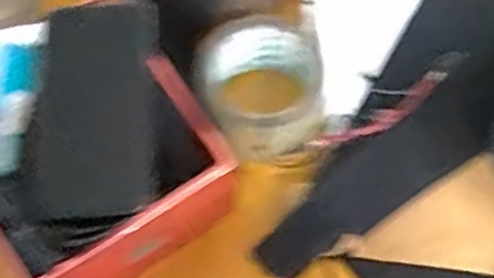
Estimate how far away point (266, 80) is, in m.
0.52
